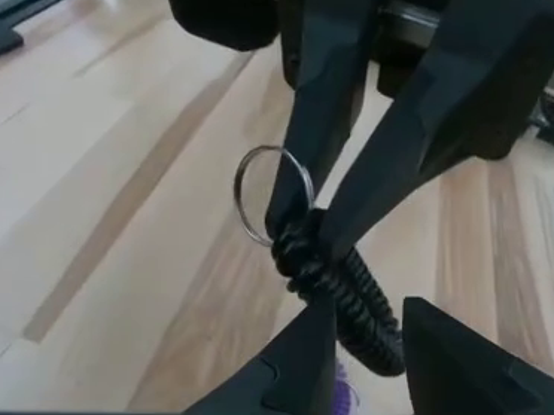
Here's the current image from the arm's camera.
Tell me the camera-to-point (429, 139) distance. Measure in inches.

4

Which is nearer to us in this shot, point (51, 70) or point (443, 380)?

point (443, 380)

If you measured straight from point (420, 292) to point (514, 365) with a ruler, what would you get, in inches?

9

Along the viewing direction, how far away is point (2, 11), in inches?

14

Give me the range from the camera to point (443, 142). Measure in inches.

5

